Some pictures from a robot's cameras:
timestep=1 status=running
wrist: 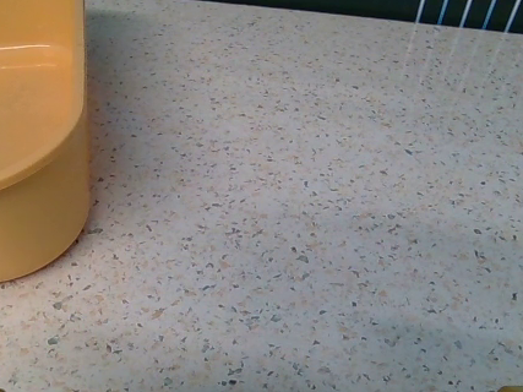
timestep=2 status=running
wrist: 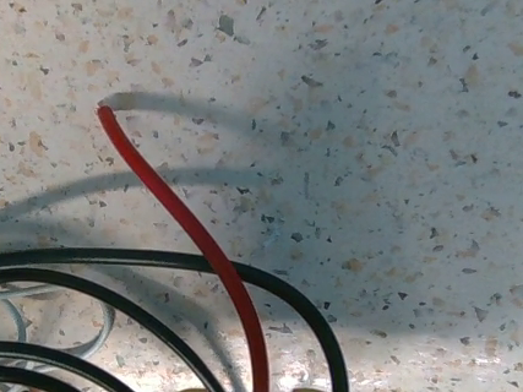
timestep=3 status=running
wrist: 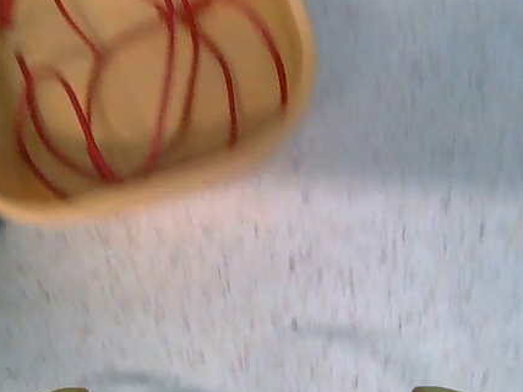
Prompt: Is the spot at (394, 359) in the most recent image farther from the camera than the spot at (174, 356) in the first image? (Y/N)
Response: Y

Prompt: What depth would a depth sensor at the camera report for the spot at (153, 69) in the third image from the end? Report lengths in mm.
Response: Around 348 millimetres

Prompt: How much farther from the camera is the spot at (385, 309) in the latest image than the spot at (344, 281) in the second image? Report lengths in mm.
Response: 138 millimetres

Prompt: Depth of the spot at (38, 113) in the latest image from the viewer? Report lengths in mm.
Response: Around 264 millimetres

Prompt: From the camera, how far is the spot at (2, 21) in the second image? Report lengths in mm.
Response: Around 107 millimetres

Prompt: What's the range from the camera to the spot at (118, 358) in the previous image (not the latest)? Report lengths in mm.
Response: Around 117 millimetres

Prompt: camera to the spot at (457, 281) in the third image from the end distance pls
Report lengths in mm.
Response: Around 218 millimetres

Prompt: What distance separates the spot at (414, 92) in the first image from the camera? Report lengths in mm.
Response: Around 337 millimetres

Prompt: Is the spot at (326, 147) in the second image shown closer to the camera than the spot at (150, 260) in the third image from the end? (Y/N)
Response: Y

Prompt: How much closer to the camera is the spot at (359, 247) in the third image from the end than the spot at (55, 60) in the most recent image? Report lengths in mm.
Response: 41 millimetres

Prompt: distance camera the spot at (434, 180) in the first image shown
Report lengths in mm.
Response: Around 269 millimetres

